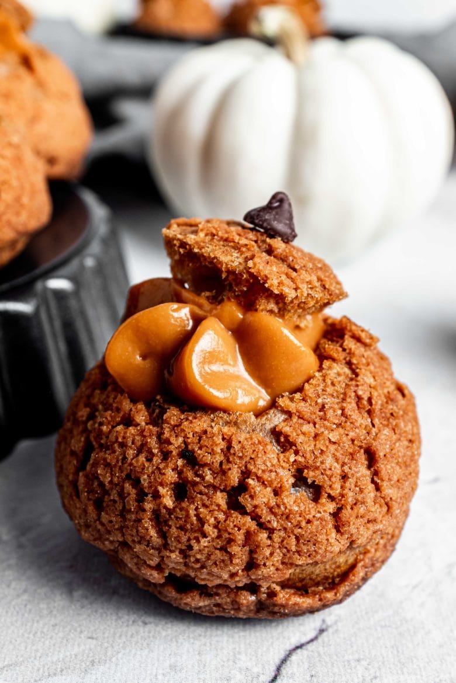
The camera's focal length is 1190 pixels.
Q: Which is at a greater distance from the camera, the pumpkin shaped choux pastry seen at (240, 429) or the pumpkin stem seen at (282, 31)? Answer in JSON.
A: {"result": "pumpkin stem"}
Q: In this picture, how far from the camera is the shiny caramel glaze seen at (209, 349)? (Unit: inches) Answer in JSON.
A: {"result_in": 7.3}
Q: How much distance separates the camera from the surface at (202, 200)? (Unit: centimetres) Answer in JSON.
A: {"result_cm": 33.3}
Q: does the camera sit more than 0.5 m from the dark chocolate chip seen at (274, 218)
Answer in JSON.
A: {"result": false}
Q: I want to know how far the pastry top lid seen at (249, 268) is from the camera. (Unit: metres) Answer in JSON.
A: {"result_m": 0.189}
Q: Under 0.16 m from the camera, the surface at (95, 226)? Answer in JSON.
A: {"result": false}
